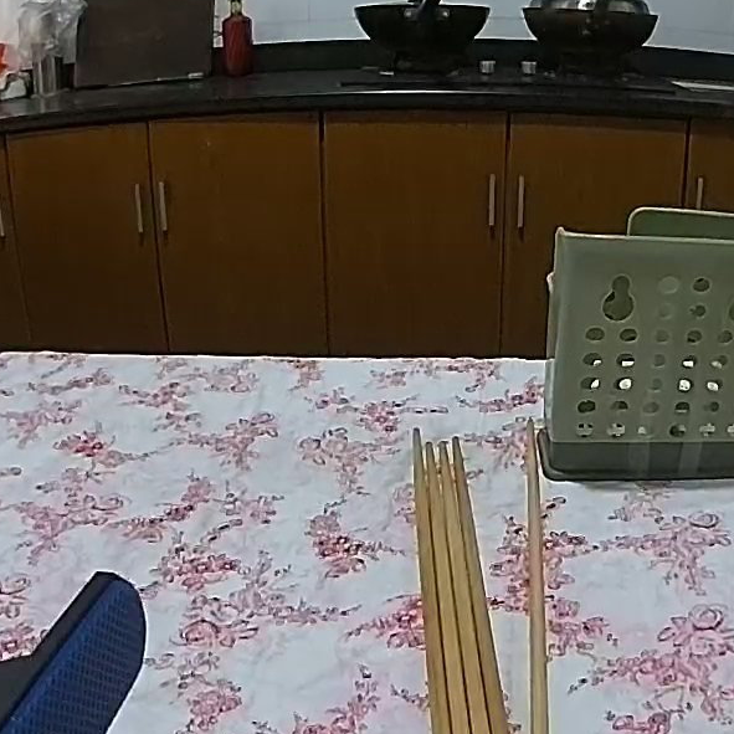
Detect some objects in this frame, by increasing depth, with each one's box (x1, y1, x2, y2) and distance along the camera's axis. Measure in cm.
1. black wok: [354, 1, 489, 68], 159.1 cm
2. black wok: [523, 6, 657, 73], 163.0 cm

